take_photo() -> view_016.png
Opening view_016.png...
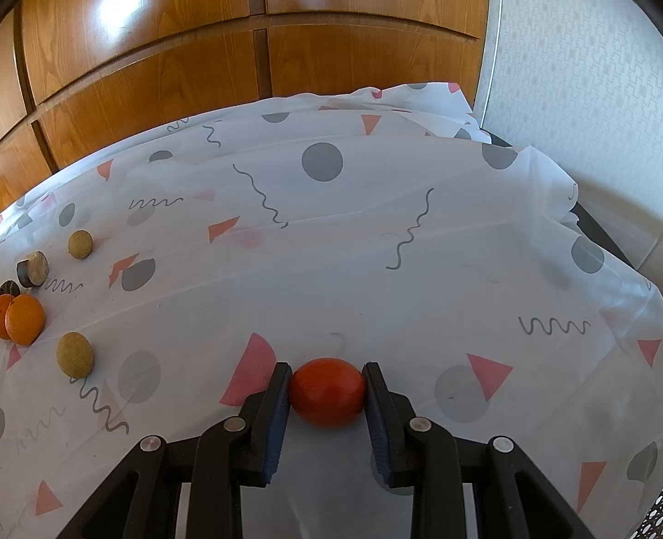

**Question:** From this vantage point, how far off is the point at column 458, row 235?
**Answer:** roughly 0.182 meters

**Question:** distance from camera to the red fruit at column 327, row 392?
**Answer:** roughly 0.095 meters

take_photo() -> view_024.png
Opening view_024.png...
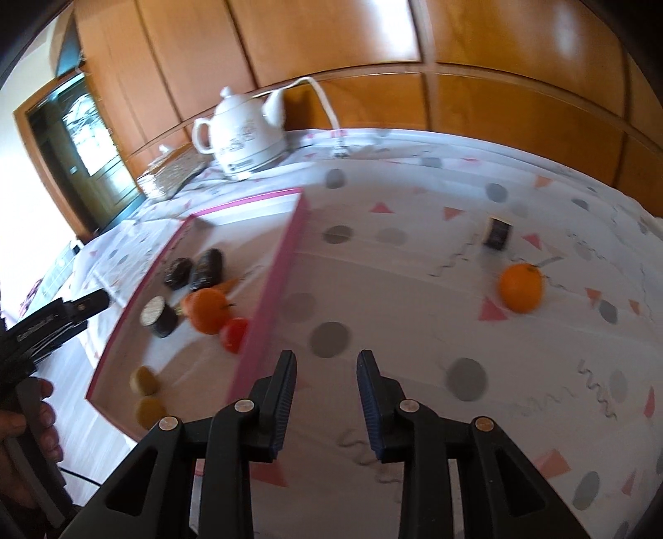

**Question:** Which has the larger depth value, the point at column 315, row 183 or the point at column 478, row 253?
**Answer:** the point at column 315, row 183

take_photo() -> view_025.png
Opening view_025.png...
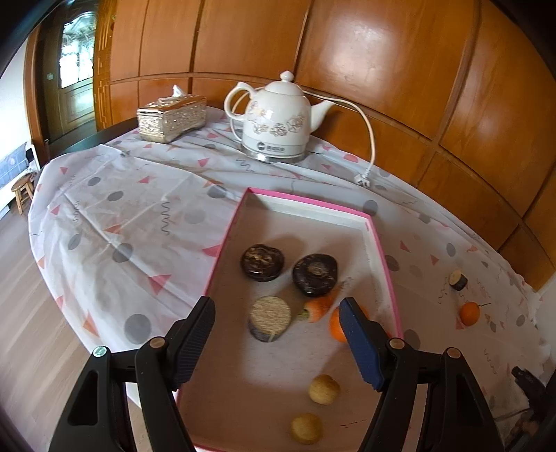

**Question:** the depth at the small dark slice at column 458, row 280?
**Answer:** roughly 0.261 meters

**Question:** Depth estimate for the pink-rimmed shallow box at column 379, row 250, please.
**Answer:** roughly 0.248 meters

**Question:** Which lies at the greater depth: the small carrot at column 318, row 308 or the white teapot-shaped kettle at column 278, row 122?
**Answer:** the white teapot-shaped kettle

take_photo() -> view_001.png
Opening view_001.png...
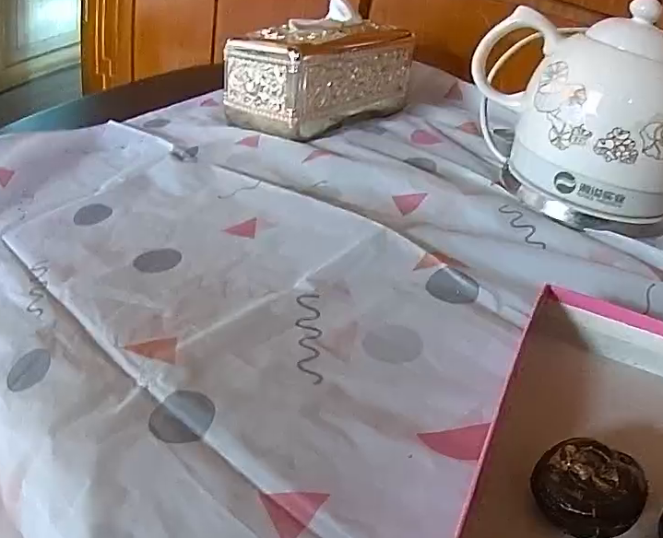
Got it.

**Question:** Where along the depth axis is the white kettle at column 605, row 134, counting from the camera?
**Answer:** roughly 0.371 meters

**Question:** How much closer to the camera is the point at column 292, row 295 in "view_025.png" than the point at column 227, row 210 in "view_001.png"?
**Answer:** 0.187 meters

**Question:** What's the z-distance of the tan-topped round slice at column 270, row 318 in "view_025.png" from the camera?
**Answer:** roughly 0.164 meters

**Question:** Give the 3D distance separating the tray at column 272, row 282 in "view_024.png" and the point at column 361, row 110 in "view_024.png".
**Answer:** roughly 0.401 meters

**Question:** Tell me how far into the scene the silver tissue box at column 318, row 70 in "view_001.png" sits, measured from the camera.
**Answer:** roughly 0.499 meters

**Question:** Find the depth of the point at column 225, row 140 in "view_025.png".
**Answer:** roughly 0.457 meters

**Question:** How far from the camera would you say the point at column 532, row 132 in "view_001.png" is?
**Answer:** roughly 0.417 meters

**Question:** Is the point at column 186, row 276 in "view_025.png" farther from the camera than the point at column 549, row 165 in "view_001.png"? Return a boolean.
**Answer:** false

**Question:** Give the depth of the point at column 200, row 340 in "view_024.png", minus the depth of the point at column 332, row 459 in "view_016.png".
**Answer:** 0.110 meters

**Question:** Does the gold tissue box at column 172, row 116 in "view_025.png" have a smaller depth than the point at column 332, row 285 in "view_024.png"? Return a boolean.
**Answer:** false

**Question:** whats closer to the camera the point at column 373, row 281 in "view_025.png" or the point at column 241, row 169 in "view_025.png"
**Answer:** the point at column 373, row 281 in "view_025.png"

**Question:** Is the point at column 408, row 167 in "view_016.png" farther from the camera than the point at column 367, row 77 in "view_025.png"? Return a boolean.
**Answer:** false

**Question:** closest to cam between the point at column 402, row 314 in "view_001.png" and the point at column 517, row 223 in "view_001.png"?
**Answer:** the point at column 402, row 314 in "view_001.png"

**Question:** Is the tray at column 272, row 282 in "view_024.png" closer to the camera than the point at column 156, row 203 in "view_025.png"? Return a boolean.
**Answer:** true

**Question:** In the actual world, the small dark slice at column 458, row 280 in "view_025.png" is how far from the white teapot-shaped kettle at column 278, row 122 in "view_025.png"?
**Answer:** roughly 0.434 meters

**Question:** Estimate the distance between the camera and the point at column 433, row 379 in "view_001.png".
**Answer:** roughly 0.256 meters

